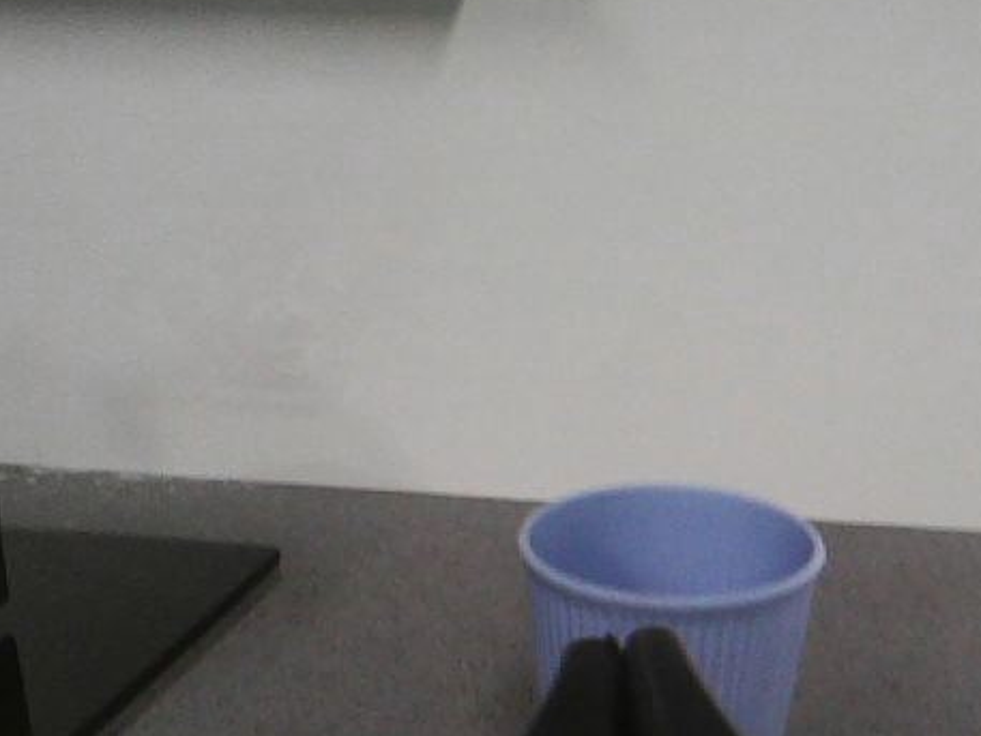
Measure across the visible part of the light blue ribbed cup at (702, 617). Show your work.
Actual size ~ 7.0 cm
Opposite edges: (530, 576), (801, 641)
Size in the image = sqrt((801 - 530)**2 + (641 - 576)**2) = 279 px
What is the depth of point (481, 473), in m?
0.593
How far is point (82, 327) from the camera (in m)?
0.600
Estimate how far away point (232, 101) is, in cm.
55.2
